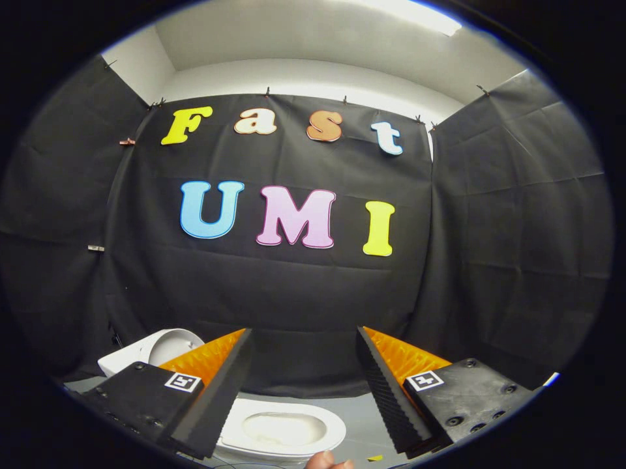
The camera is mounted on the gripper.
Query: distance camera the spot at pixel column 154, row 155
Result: 855mm
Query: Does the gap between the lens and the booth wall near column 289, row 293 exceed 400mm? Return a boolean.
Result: True
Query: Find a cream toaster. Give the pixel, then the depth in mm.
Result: Not found
